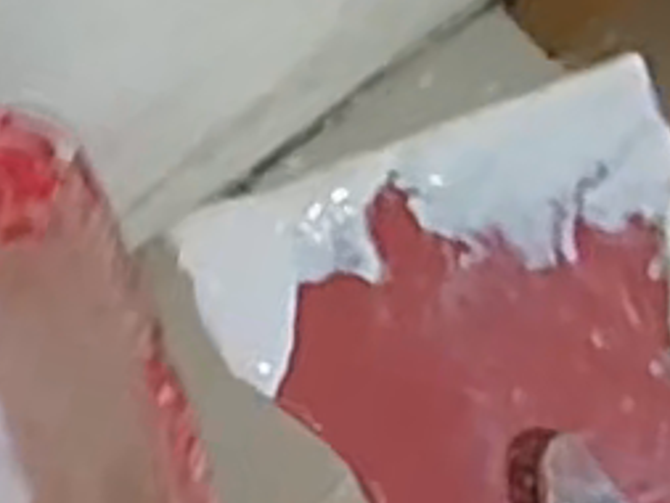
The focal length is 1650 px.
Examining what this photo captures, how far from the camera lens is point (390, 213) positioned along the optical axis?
1.262 ft

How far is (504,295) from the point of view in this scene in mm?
386

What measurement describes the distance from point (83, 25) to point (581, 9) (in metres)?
0.79

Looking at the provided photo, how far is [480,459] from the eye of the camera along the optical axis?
382mm

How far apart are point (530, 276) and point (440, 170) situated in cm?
3.2

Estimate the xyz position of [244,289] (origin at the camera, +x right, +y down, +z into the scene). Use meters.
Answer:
(-0.020, 0.009, 0.374)

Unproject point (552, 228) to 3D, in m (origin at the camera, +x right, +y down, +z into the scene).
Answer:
(0.051, -0.005, 0.392)

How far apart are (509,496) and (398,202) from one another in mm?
72

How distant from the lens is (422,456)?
0.38 meters

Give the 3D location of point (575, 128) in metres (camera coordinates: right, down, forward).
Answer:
(0.057, -0.029, 0.397)

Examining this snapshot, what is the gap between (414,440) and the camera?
0.38 metres

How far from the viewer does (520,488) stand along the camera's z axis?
381mm

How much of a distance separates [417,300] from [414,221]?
0.02 metres

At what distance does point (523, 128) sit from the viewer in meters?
0.40

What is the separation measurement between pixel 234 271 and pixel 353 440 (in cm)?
4.7

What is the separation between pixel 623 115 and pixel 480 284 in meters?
0.06

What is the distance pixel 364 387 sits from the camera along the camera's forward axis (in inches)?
14.88

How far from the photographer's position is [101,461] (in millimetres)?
479
